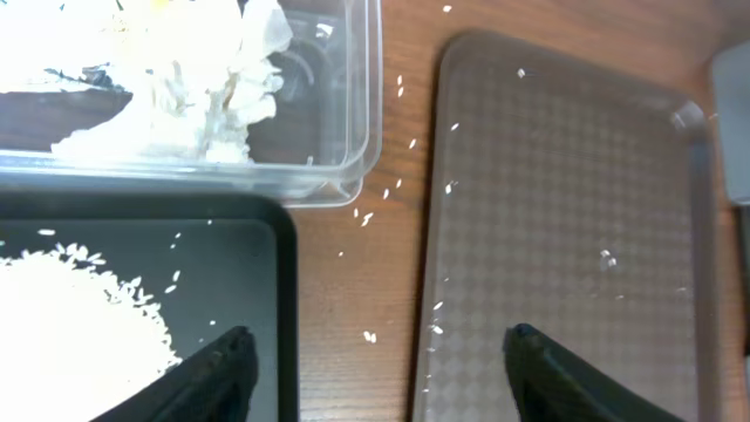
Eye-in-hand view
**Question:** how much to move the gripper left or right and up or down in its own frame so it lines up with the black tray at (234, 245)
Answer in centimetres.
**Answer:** 9.1 centimetres to the left / 5.5 centimetres down

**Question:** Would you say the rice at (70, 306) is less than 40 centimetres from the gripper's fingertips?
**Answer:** Yes

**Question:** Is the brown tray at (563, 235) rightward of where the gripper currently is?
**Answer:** Yes

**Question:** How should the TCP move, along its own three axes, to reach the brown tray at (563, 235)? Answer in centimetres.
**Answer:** 15.9 centimetres to the right / 8.9 centimetres down / 21.1 centimetres forward

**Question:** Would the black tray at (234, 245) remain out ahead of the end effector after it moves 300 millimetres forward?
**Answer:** No

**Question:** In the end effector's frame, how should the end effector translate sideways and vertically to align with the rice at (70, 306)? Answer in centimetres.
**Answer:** 17.2 centimetres to the left / 7.0 centimetres down

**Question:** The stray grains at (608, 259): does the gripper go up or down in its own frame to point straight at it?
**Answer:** Down

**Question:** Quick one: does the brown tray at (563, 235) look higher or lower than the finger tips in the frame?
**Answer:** Higher

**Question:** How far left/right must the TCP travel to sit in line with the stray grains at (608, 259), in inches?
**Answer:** 8.1 inches to the right

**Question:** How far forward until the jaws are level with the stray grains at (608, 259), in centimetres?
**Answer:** Roughly 21.2 centimetres

